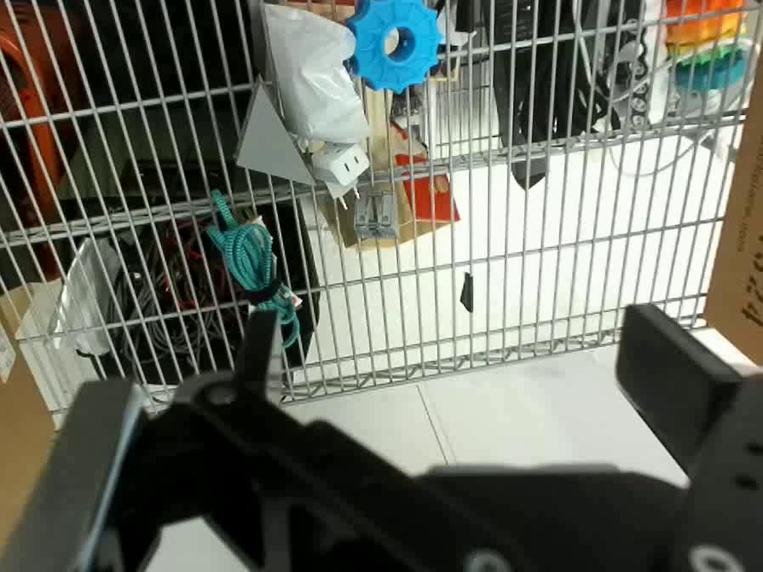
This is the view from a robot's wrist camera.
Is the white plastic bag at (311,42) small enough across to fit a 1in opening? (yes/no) No.
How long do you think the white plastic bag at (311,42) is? Roughly 4.1in.
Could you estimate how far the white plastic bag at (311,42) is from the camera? Roughly 19.6in.
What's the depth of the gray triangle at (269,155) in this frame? Roughly 21.7in.
